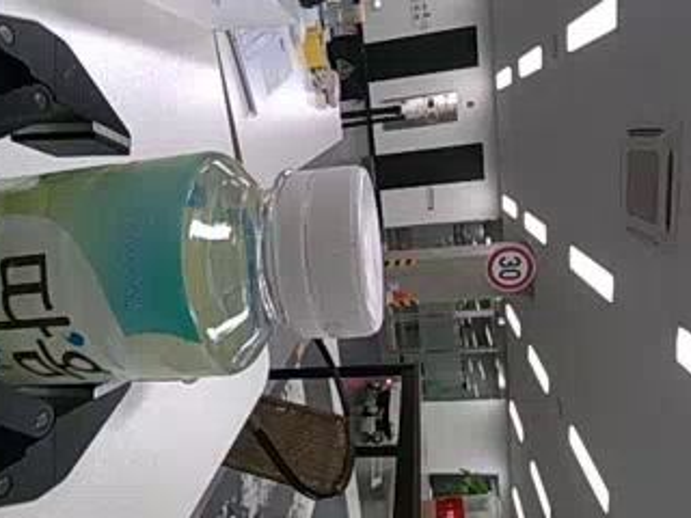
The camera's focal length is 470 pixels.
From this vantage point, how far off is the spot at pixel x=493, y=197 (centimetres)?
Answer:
Close to 829.9 centimetres.
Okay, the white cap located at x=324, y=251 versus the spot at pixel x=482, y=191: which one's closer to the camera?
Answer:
The nearer one is the white cap located at x=324, y=251.
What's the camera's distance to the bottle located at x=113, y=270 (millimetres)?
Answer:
The depth is 121 millimetres.
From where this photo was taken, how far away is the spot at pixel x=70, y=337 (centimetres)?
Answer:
The camera is 12.8 centimetres from the spot at pixel x=70, y=337.
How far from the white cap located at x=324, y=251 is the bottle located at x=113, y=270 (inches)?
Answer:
Just about 2.2 inches.
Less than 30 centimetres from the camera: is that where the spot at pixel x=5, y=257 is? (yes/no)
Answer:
Yes
